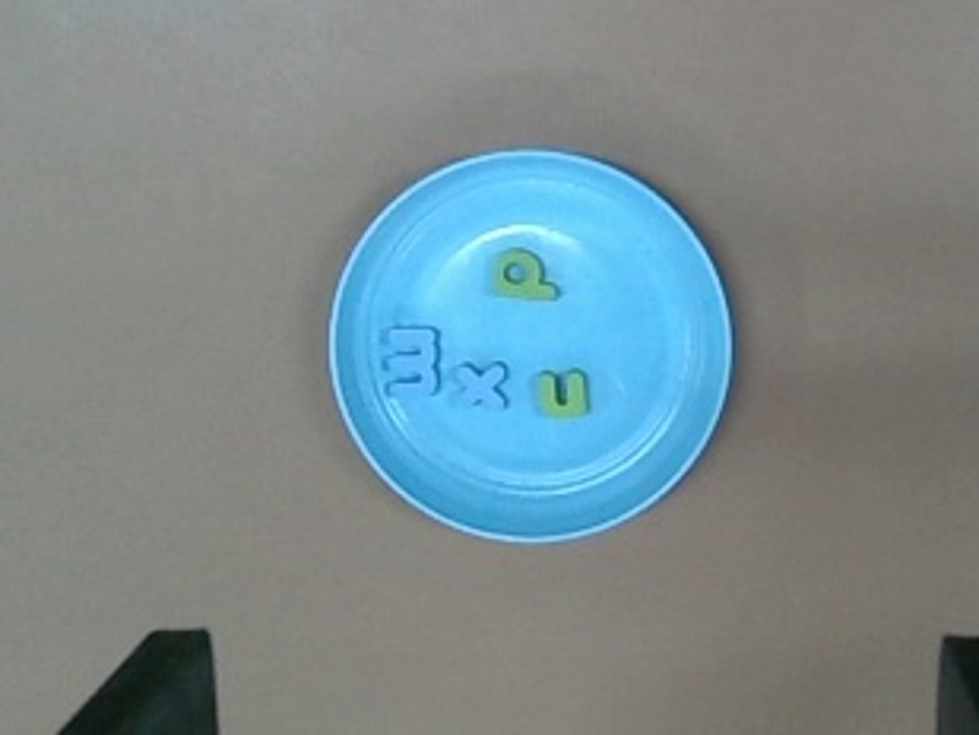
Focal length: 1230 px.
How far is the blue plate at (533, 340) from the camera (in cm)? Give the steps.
Real span ~ 19.9 cm
Opposite edges: (331, 346), (730, 346)
Span in pixels = 730 - 331 = 399 px
Depth = focal length * real span / span in pixels = 1230 * 19.9 / 399 = 61.3 cm
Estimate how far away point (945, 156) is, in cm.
63.0
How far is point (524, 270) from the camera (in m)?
0.63
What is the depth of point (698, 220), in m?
0.63
